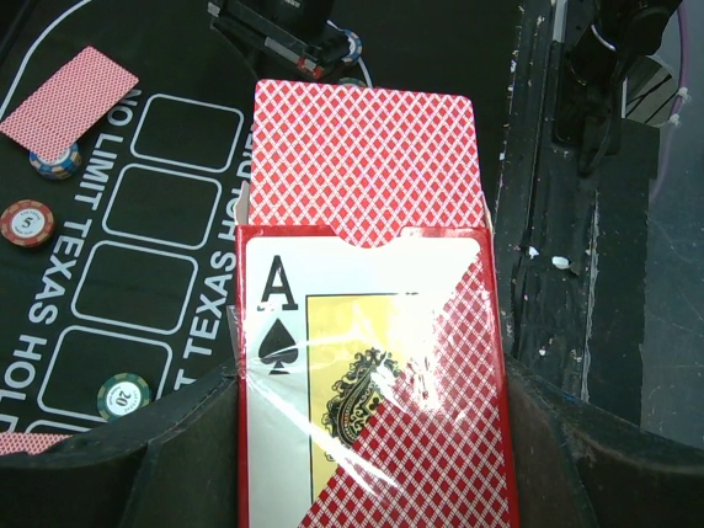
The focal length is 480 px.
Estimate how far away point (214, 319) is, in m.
0.416
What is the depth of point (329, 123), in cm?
13.1
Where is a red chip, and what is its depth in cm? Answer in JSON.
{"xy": [28, 220], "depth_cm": 40.3}
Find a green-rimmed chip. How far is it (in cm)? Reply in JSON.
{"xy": [124, 393], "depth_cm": 37.8}
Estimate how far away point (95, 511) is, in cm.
5.5
